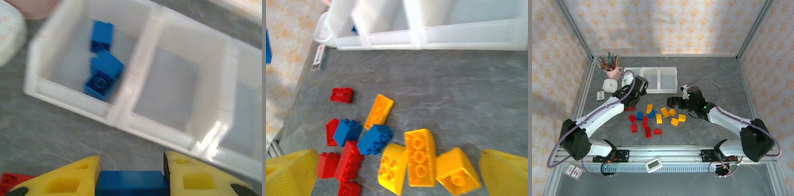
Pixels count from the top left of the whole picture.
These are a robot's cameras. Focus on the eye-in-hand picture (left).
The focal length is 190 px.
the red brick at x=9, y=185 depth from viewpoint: 21 cm.
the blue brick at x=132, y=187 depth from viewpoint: 7 cm.
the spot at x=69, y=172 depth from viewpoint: 7 cm.
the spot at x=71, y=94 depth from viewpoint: 23 cm.
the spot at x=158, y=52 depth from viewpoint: 33 cm.
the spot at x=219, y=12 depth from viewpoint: 42 cm.
